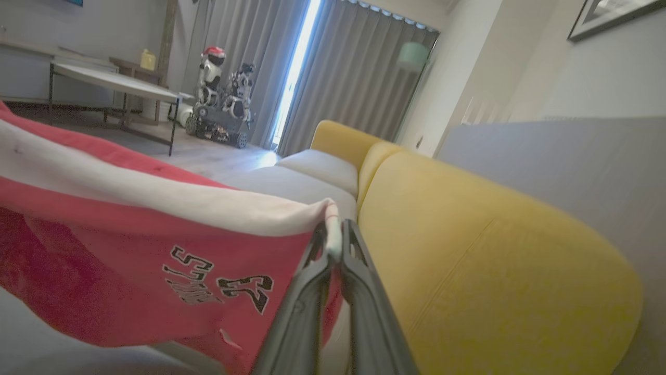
Depth estimate for the surface at <562, 249>, please. No need to be exact. 30 cm
What is the depth value of the surface at <485, 90>? No need to be exact. 143 cm
Is the table at <114, 83> further away from the camera than the surface at <250, 52>? no
how far the surface at <250, 52> from the table at <114, 83>
No need to be exact. 216 cm
Estimate depth: the surface at <532, 305>. No need to be exact. 31 cm
please estimate depth for the surface at <209, 140>
No need to be exact. 297 cm
